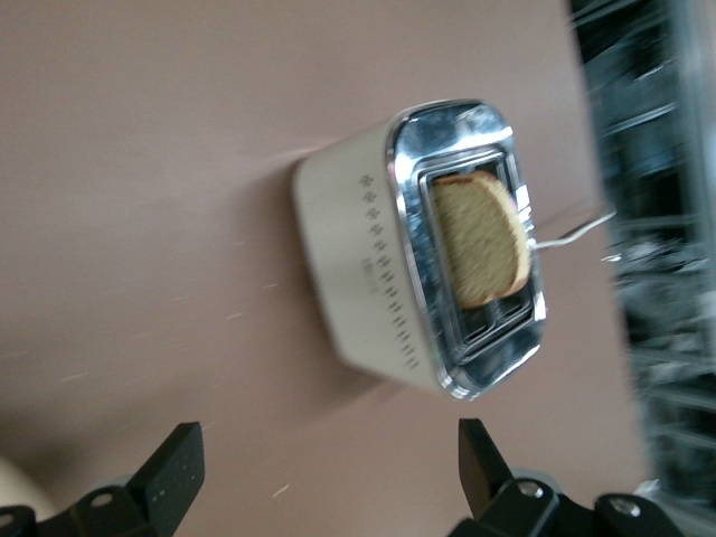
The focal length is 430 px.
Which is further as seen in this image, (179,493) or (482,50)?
(482,50)

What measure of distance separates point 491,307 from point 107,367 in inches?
12.97

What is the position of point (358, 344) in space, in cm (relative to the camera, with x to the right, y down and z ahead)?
(-0.2, 7.3, 42.8)

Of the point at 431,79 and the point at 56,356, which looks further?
the point at 431,79

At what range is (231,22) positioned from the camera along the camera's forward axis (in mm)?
417

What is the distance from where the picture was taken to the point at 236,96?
42.0 centimetres

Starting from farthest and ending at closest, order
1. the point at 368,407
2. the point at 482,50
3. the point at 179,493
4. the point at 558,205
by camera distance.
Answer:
the point at 558,205
the point at 482,50
the point at 368,407
the point at 179,493

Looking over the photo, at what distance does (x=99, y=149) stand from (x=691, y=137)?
141.8cm

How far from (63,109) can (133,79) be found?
0.201ft

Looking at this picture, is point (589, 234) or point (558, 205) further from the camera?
point (589, 234)

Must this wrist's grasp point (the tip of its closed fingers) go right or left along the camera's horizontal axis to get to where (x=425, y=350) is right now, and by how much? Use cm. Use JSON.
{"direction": "right", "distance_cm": 6.2}

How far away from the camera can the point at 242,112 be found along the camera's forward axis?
42.4cm

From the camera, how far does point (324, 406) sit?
1.577ft

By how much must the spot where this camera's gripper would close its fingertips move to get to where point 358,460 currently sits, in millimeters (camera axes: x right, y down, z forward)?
(8, 164, 343)

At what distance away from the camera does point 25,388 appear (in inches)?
12.94

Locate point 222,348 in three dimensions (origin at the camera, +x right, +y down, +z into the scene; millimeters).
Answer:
(-133, 75, 415)

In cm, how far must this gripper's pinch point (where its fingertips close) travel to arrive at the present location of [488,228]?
21.4

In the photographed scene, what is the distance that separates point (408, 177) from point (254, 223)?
183 millimetres

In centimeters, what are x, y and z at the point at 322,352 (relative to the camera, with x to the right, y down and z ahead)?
(-4.2, 9.1, 47.8)

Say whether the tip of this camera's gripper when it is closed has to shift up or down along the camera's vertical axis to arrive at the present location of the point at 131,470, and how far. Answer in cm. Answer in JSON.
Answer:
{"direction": "down", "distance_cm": 11.3}

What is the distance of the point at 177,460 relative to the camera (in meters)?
0.126

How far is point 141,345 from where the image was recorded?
14.76 inches

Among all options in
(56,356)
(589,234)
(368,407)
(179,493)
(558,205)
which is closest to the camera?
(179,493)

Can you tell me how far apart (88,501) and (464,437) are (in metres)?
0.105

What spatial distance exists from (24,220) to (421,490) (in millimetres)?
525

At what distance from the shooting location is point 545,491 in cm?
10.2

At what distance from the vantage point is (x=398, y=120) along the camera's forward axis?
32.2 centimetres
